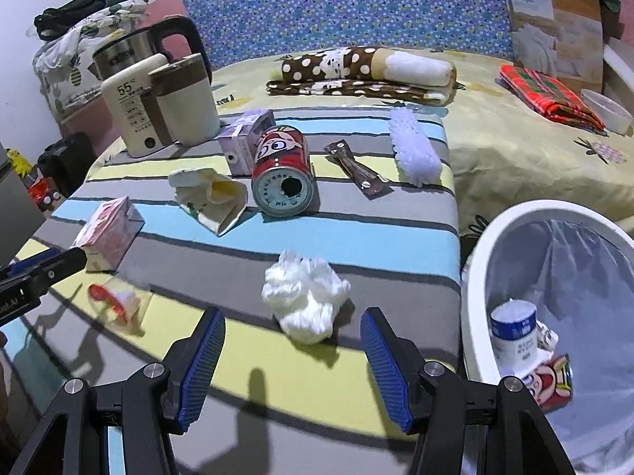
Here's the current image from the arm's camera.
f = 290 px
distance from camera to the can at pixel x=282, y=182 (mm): 221
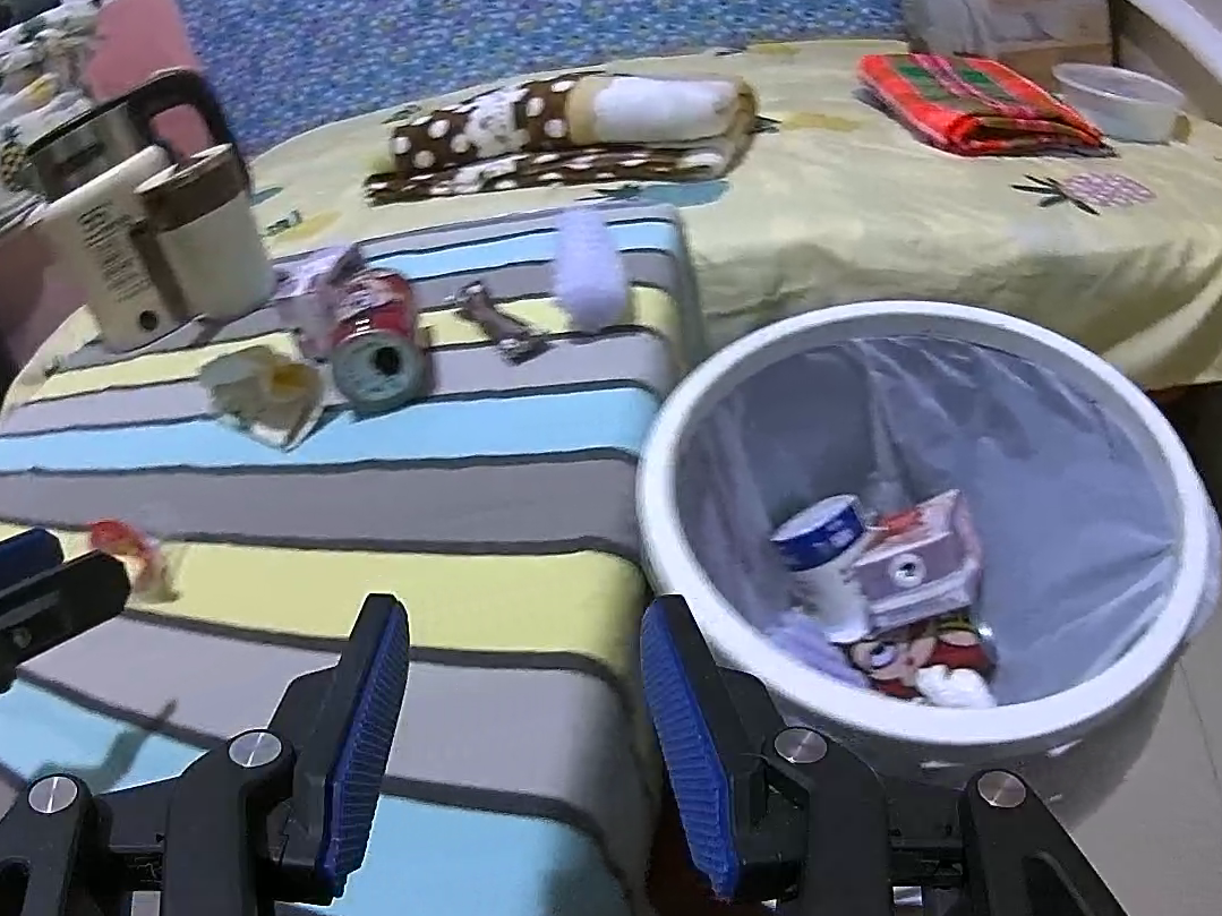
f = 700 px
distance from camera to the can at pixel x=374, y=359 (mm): 355
